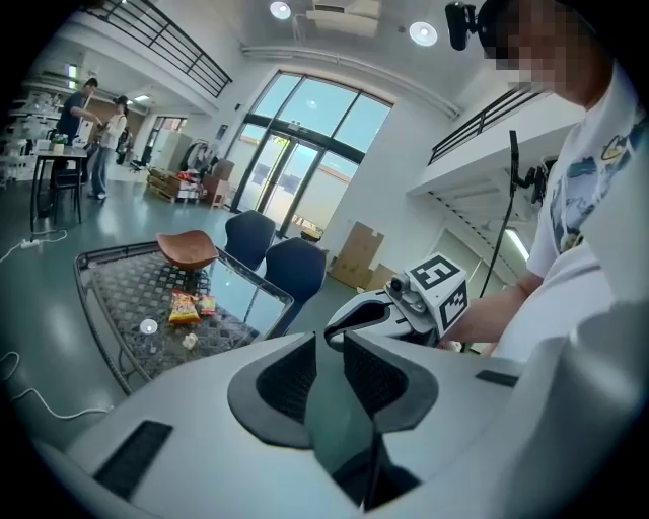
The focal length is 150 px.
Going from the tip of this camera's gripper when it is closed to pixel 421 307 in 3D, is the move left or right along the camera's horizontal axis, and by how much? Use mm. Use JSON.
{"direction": "right", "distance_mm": 109}

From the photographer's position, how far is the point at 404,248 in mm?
3174

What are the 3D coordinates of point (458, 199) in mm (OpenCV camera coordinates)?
(2454, -1114, 2241)

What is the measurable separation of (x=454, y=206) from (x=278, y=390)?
398.1cm

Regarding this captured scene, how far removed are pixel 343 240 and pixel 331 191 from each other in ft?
4.09

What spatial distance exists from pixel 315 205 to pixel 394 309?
3626 millimetres

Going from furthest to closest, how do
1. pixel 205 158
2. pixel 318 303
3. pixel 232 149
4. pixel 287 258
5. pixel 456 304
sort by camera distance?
pixel 232 149 > pixel 205 158 > pixel 318 303 > pixel 287 258 > pixel 456 304

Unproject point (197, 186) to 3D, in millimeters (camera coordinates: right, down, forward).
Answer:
(-2837, -1607, 2612)

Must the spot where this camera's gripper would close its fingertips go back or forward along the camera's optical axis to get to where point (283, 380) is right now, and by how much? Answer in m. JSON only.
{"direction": "back", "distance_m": 0.045}

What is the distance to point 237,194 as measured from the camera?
3.44 metres

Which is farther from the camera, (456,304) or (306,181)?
(306,181)

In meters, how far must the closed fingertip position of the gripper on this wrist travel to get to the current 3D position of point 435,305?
0.11

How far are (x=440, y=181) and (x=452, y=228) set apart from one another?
1629 millimetres

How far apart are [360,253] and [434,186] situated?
1.90 metres

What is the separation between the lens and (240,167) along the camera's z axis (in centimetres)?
329.8

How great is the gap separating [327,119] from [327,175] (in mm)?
1467

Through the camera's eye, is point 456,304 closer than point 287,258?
Yes

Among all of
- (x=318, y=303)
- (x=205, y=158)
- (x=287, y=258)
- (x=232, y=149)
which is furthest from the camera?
(x=232, y=149)

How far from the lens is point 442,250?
313.3 centimetres

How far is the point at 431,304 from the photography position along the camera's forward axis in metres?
0.15

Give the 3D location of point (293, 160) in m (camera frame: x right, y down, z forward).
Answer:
(-0.800, -2.390, 3.329)

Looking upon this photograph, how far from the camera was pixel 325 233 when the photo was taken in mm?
3345

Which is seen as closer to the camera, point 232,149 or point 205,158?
point 205,158

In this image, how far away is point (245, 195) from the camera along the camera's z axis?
11.533 ft

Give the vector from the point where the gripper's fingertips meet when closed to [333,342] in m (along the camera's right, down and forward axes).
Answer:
(0.000, 0.053, 0.072)

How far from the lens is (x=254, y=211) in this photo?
1.23 metres

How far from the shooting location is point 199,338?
0.30m
